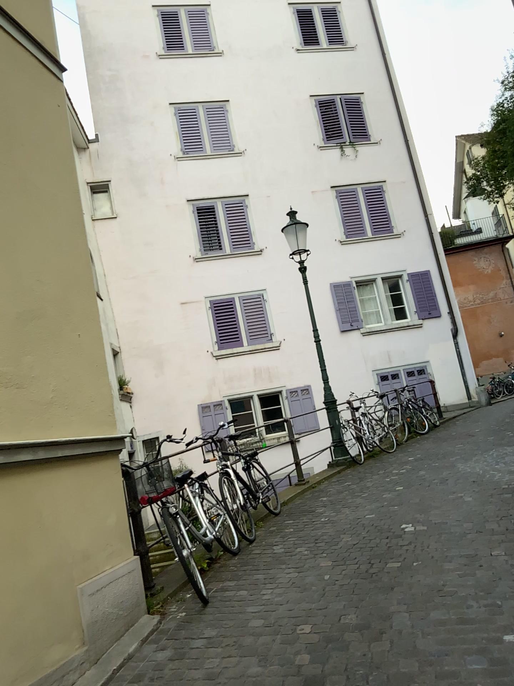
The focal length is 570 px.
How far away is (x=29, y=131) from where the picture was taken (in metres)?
3.85

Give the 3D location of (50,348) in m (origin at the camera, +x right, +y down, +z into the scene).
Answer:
(-1.27, 0.04, 3.50)

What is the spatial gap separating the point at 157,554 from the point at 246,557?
74cm

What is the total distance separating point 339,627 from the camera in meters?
3.19

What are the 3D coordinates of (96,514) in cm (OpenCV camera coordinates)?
(-101, 108, 358)

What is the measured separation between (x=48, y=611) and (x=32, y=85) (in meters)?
3.37

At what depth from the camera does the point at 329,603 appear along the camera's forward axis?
139 inches

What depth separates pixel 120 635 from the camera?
135 inches

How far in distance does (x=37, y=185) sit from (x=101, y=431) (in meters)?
1.70

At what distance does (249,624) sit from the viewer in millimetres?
3432

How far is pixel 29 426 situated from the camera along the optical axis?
3.16 meters

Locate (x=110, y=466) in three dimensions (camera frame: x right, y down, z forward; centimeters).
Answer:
(-101, 85, 390)

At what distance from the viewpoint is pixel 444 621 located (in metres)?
3.04

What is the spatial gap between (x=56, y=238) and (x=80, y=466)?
152cm

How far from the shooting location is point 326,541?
4.88 meters

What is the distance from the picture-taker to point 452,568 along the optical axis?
12.3 ft
